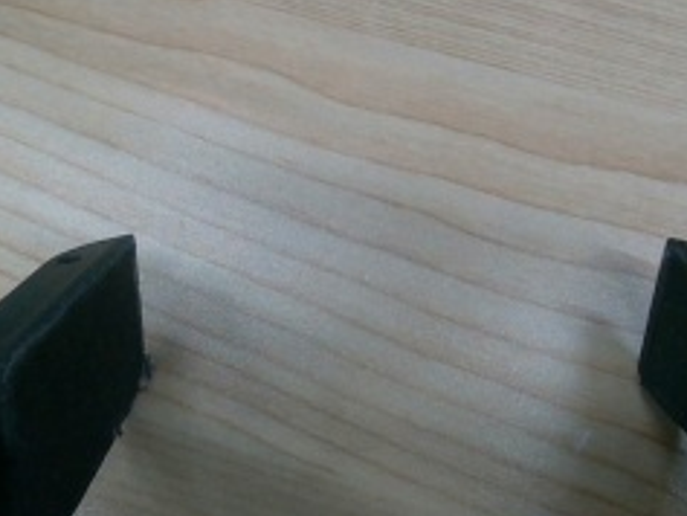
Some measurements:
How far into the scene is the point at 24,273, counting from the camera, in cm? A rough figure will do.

Approx. 11 centimeters.

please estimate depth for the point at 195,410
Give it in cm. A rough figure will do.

Approx. 10 centimeters.

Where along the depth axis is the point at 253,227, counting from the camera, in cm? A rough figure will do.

Approx. 11 centimeters.

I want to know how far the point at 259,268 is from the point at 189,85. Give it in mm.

Approx. 44 millimeters.

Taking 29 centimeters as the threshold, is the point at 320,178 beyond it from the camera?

No.

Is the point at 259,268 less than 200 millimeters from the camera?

Yes.

